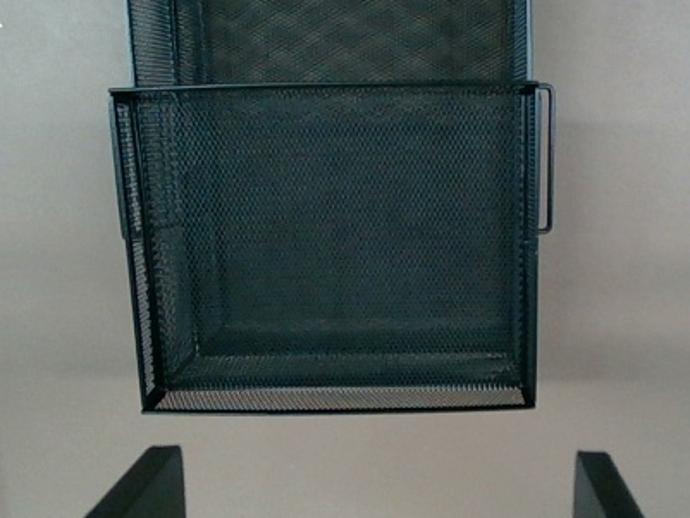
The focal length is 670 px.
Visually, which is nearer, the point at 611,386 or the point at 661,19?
the point at 661,19

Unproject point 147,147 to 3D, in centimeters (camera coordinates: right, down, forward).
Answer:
(-12.0, -6.9, 42.2)

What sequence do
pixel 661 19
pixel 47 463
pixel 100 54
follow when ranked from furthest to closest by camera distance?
pixel 47 463
pixel 100 54
pixel 661 19

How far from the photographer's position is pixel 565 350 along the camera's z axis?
55.0 cm

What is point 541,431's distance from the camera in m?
0.568

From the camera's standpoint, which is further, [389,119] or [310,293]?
[310,293]

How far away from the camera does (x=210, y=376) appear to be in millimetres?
468

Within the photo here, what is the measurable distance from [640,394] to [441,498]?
0.197 meters

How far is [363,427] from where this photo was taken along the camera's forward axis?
0.587 m

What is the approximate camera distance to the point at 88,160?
22.27 inches

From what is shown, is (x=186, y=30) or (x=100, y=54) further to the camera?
(x=100, y=54)

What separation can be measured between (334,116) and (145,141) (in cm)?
15.7

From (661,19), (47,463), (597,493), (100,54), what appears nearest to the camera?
(597,493)

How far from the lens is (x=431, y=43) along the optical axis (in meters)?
0.507

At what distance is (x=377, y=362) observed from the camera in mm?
496

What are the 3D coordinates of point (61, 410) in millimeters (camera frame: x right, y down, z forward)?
(-244, 131, 619)

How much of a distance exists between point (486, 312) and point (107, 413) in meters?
0.340

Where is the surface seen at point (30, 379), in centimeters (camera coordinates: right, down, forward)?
(-26.9, 10.3, 61.6)

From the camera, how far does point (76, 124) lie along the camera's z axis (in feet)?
1.839

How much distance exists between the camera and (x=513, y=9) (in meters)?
0.482

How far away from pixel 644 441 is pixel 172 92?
1.543 ft

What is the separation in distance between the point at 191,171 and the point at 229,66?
0.360ft

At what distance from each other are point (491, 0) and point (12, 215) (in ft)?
1.400
